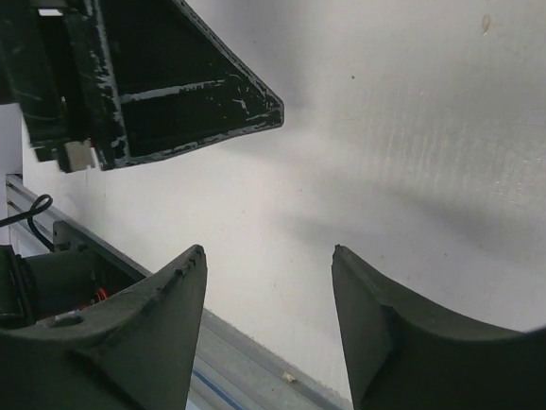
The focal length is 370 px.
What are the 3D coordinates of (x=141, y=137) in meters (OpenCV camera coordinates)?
(-0.049, -0.025, 0.136)

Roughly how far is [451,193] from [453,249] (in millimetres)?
24

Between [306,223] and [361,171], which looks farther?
[306,223]

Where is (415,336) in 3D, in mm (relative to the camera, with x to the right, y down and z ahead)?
(26, 24, 66)

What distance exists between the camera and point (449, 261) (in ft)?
0.516

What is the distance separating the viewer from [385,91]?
0.557 ft

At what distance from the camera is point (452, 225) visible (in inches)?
6.12

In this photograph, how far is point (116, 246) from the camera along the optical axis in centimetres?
35.5

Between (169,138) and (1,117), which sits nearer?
(169,138)

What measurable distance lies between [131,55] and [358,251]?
5.22 inches

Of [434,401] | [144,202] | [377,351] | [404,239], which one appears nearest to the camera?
[434,401]

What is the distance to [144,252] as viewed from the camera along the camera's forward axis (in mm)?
323

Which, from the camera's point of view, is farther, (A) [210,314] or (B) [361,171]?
(A) [210,314]

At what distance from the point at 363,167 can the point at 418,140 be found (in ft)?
0.095

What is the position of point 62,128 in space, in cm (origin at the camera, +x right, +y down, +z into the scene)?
(-6.3, -2.3, 11.0)

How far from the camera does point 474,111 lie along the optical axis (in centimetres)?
14.7

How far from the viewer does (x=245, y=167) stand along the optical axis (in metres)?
0.233

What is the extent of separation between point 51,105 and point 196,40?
58 millimetres

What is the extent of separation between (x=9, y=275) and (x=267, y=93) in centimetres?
28.6

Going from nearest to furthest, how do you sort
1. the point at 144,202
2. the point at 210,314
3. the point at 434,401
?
the point at 434,401 < the point at 210,314 < the point at 144,202

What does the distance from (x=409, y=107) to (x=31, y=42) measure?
0.141 metres

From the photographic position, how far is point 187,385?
0.115 meters

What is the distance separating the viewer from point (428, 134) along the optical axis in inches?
6.26
